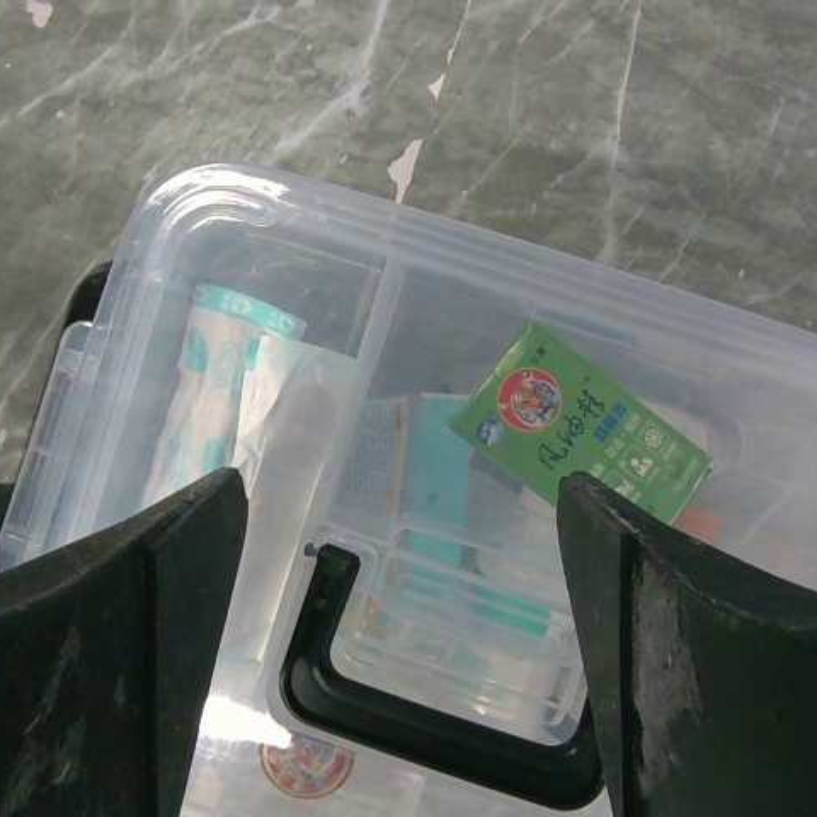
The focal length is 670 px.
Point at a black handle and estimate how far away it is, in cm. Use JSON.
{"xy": [559, 775], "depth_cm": 15.2}
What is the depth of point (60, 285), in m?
0.29
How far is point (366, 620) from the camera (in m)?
0.16
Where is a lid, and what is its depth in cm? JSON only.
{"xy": [295, 324], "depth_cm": 16.1}
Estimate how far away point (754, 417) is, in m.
0.16
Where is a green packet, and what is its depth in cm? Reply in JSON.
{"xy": [547, 416], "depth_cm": 16.0}
